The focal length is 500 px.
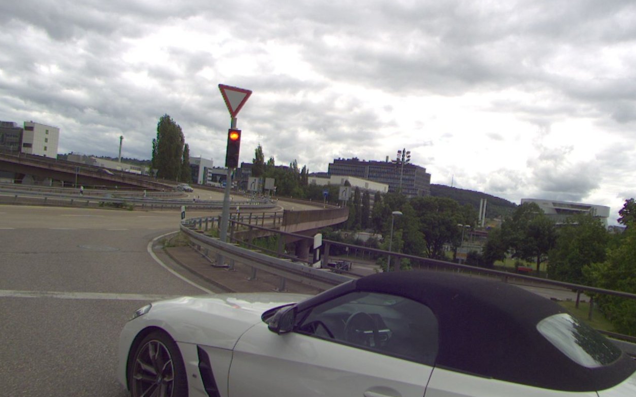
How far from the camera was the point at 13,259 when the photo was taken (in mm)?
10533

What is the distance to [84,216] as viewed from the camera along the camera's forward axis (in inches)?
1090

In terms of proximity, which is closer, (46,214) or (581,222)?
(46,214)

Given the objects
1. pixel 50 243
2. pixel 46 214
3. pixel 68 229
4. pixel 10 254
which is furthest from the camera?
pixel 46 214

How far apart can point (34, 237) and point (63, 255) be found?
409cm

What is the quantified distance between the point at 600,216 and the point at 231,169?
159ft

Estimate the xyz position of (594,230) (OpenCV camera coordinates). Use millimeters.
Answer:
(28543, 3077, 49215)

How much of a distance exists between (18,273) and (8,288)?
5.05ft

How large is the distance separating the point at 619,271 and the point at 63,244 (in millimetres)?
21312

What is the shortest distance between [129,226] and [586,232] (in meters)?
44.9

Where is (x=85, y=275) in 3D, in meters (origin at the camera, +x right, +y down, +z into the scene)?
(-4.24, 1.39, 9.70)

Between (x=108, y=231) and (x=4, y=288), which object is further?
(x=108, y=231)

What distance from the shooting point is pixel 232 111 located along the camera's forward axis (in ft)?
42.3

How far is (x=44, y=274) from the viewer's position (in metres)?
9.25

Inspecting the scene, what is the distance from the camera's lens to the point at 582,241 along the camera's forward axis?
163ft

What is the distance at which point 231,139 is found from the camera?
490 inches

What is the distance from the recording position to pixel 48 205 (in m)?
31.1

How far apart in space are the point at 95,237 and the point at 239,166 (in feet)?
26.3

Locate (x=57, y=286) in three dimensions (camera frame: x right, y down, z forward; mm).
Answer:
(-4076, 1349, 8334)

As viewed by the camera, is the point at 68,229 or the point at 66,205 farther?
the point at 66,205

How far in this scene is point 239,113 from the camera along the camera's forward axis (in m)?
13.1

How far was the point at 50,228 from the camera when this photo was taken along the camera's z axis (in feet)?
61.3

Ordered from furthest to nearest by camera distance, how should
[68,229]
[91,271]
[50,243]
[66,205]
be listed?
[66,205] > [68,229] > [50,243] > [91,271]
